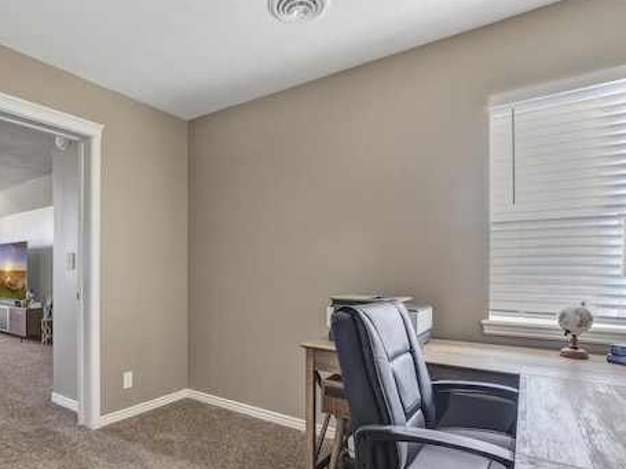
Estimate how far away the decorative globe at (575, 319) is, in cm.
176.0
